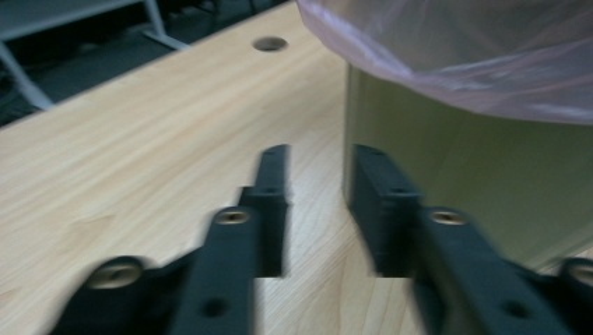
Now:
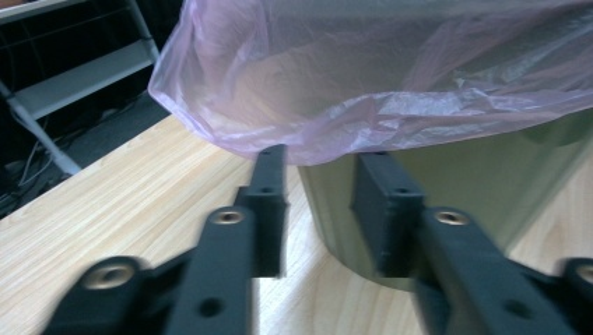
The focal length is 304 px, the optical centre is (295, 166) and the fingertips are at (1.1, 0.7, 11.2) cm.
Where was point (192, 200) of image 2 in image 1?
[197, 154]
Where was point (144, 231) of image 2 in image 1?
[140, 182]
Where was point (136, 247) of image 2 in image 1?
[130, 200]
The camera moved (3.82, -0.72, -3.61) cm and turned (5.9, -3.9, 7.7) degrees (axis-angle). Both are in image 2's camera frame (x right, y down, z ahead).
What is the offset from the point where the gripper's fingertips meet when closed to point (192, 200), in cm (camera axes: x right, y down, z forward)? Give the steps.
Match in image 1: (197, 154)
Lens distortion: small
With the camera's turn undone = (197, 154) rotated by (-5.9, 3.9, -7.7) degrees = (220, 197)
Parallax in x = 220 - 192 = 28 px
Pixels from centre = 220 - 295 = -75 px
Depth = (focal length * move right - pixels from centre * move ahead) / parallax = (304 * 3.82 - (-75) * (-3.61)) / 28 = (1161.28 - 270.75) / 28 = 890.53 / 28 = 31.8 cm
Right of the camera = (x - centre x) * depth / focal length = (192 - 295) * 31.8 / 304 = -10.8 cm
Down from the camera = (y - centre y) * depth / focal length = (200 - 166) * 31.8 / 304 = 3.6 cm
From the fingertips = (right, down, depth) - fingertips = (-10.8, 3.6, 31.8) - (1.1, 0.7, 11.2) = (-11.9, 2.9, 20.6) cm
Would the fingertips close on that exact spot? no
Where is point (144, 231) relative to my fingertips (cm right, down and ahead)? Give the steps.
Match in image 1: (140, 182)
Lens distortion: small
With the camera's turn undone = (140, 182) rotated by (-5.9, 3.9, -7.7) degrees = (169, 232)
Parallax in x = 169 - 144 = 25 px
Pixels from centre = 169 - 295 = -126 px
Depth = (focal length * move right - pixels from centre * move ahead) / parallax = (304 * 3.82 - (-126) * (-3.61)) / 25 = (1161.28 - 454.86) / 25 = 706.42 / 25 = 28.3 cm
Right of the camera = (x - centre x) * depth / focal length = (144 - 295) * 28.3 / 304 = -14.1 cm
Down from the camera = (y - centre y) * depth / focal length = (231 - 166) * 28.3 / 304 = 6.1 cm
From the fingertips = (right, down, depth) - fingertips = (-14.1, 6.1, 28.3) - (1.1, 0.7, 11.2) = (-15.2, 5.4, 17.1) cm
Would the fingertips close on that exact spot? no
